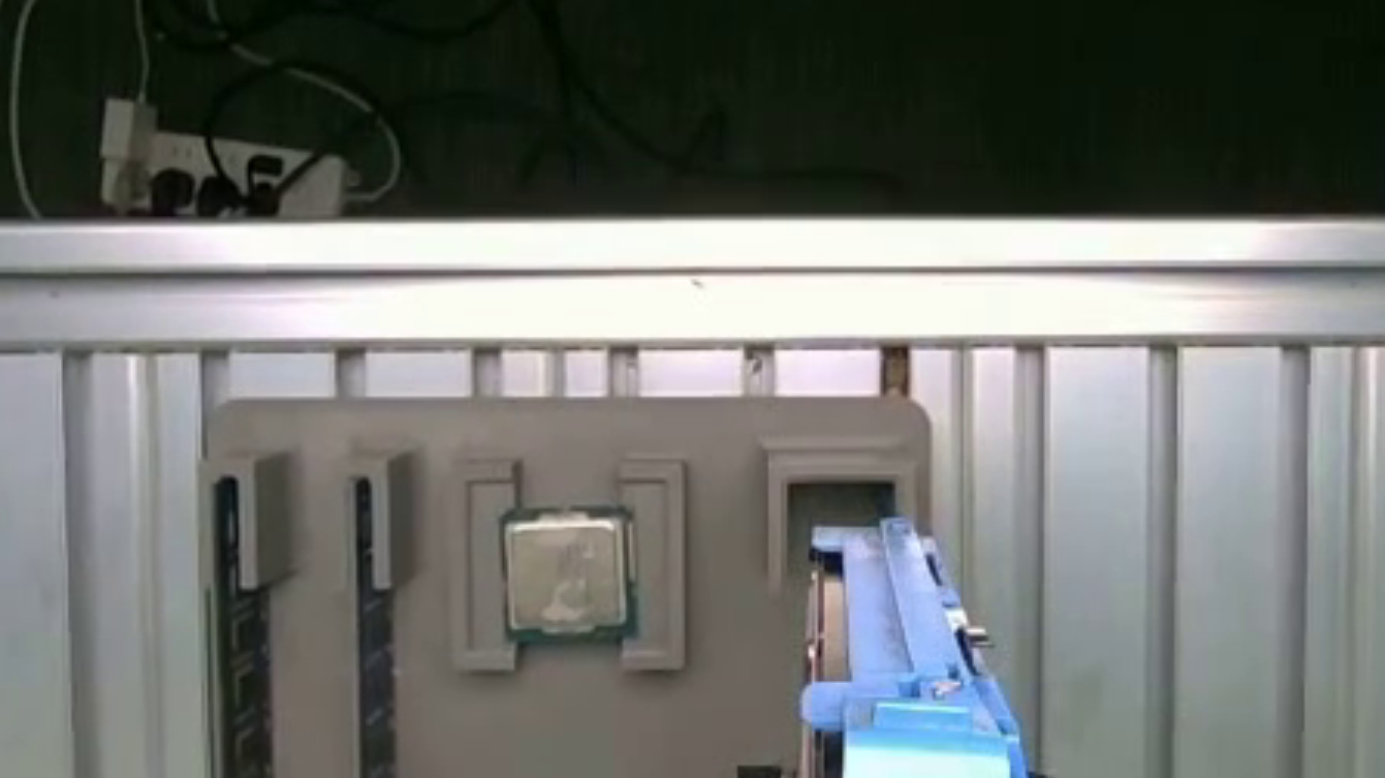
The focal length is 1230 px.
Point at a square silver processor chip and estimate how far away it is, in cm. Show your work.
Pixel: (568, 559)
Edges: (506, 573), (630, 573)
Apparent size = 630 − 506 = 124 px
Physical size ≈ 3.4 cm
Depth = focal length × physical size / apparent size = 1230 × 3.4 / 124 = 33.7 cm
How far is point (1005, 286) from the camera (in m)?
0.363
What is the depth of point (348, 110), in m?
1.184
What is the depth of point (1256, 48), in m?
1.209
